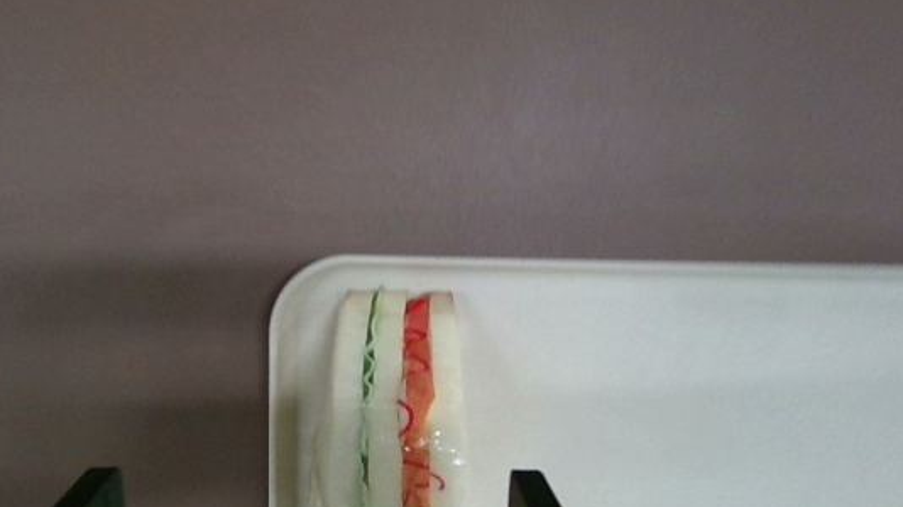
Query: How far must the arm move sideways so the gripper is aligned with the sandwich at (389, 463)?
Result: 0.020 m right
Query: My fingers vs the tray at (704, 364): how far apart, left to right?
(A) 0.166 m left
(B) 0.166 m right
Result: (B)
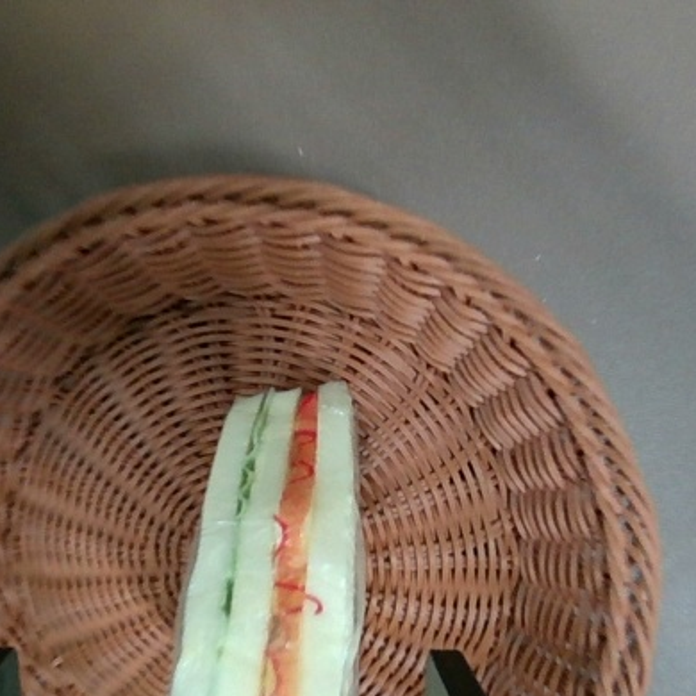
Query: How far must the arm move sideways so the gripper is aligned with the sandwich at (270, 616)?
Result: 0.010 m right
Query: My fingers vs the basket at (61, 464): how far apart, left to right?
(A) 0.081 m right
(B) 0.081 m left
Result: (B)
